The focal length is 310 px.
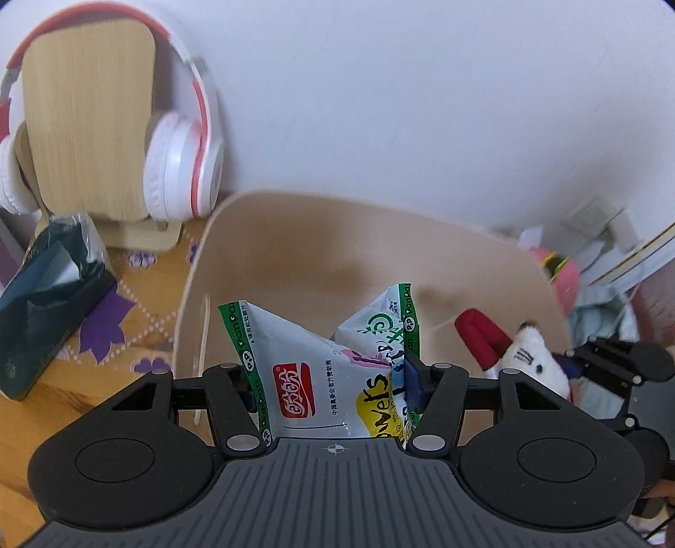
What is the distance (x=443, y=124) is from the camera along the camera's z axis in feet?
0.87

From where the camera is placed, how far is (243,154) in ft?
0.93

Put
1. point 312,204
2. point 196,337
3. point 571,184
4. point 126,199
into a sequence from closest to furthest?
point 196,337, point 312,204, point 126,199, point 571,184

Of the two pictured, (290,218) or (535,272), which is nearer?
(290,218)

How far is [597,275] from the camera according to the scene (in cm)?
47.7

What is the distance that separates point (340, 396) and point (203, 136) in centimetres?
19.2

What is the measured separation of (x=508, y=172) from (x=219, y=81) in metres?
0.32

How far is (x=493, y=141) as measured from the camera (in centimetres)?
28.1

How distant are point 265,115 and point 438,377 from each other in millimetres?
249

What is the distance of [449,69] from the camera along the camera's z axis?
212mm

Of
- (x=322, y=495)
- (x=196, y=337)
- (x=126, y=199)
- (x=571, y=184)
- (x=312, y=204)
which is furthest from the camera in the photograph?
(x=571, y=184)

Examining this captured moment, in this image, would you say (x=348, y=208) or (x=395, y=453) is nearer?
(x=395, y=453)

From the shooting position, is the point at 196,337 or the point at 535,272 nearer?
the point at 196,337

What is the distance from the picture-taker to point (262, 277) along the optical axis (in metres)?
0.27

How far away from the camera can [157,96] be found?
199 mm

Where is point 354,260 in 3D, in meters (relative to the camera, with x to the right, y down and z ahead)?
(0.013, -0.017, 0.266)

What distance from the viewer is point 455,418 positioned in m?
0.07

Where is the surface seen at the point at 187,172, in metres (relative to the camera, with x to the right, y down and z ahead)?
(-0.105, -0.076, 0.194)

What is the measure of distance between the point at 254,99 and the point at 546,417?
281 millimetres

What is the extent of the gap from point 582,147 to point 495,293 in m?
0.22

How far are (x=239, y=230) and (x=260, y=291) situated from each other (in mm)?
87

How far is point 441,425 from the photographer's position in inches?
2.67

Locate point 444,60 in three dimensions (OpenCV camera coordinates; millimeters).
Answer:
(88, -182, 204)
